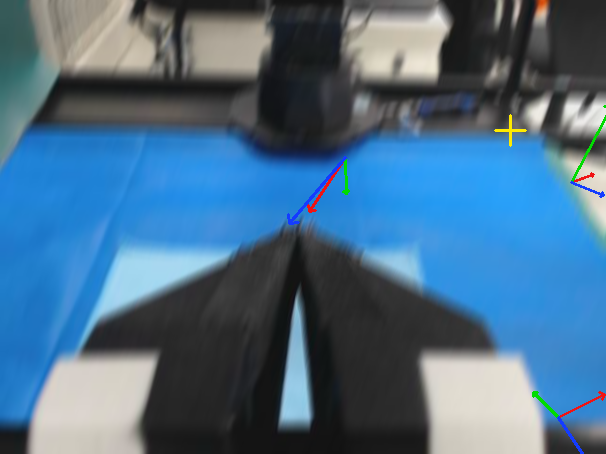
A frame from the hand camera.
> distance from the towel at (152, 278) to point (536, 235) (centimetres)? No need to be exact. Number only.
38
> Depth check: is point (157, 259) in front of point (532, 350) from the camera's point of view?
No
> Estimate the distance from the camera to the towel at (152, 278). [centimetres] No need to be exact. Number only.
54
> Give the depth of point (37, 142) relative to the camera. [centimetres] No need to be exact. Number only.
78
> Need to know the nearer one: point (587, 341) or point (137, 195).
point (587, 341)
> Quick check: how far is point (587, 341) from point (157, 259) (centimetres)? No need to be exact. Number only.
38
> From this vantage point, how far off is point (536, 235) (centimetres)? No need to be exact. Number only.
61
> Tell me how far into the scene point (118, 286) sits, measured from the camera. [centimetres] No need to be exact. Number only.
54
